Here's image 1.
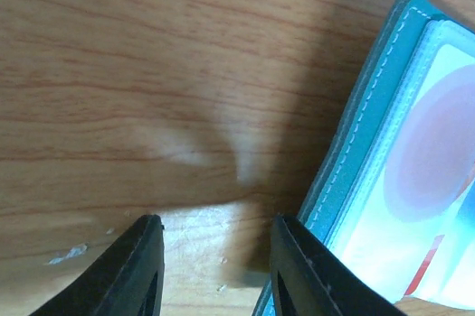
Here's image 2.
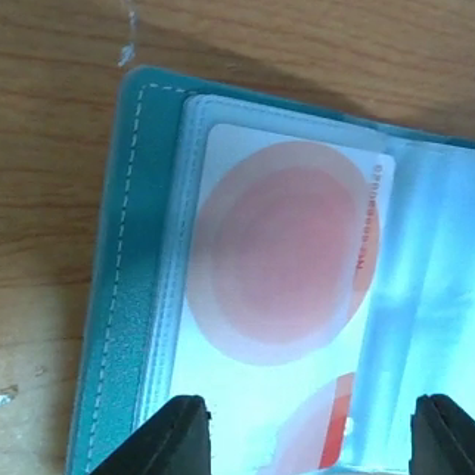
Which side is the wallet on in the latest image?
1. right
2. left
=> 1
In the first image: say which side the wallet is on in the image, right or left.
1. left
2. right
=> 2
